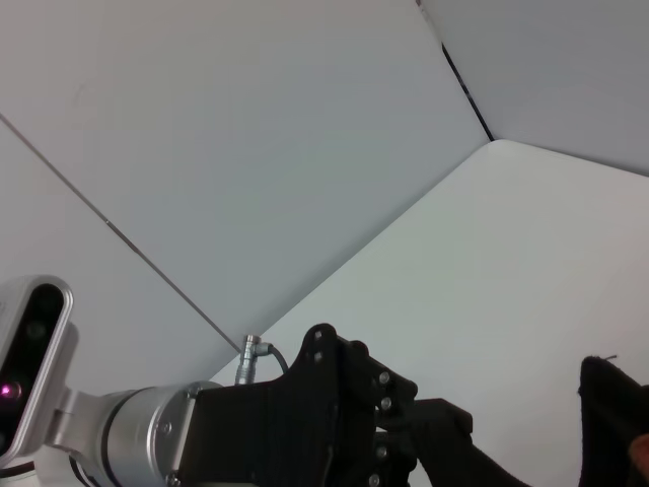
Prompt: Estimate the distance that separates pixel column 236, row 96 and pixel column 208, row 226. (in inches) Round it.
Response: about 6 inches

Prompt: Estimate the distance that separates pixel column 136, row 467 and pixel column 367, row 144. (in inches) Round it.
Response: about 20 inches

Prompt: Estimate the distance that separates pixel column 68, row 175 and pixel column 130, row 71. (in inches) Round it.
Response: about 5 inches

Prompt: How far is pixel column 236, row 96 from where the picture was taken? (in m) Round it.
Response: about 0.63 meters

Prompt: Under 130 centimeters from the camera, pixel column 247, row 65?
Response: yes

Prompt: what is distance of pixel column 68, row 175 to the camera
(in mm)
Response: about 591 millimeters

